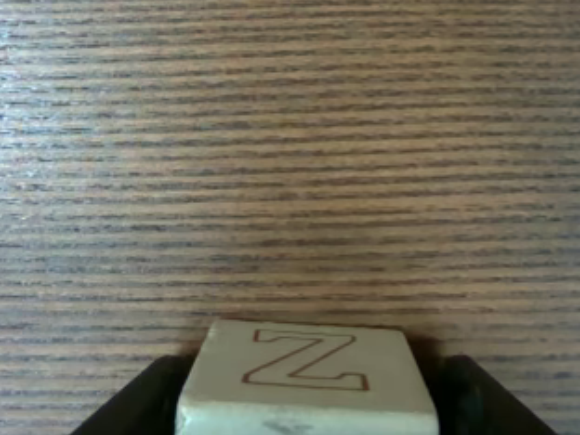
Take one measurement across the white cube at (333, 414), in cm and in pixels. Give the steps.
True size ≈ 3.1 cm
Endpoints: (177, 414), (435, 414)
Size in pixels = 435 - 177 = 258 px
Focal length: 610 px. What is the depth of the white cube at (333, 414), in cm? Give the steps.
Depth = focal length × true size / size in pixels = 610 × 3.1 / 258 = 7.3 cm
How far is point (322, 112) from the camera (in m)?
0.095
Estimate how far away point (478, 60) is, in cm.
9.5
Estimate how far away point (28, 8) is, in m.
0.094
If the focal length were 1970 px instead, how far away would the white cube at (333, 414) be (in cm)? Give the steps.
Depth = focal length × true size / size in pixels = 1970 × 3.1 / 258 = 23.7 cm
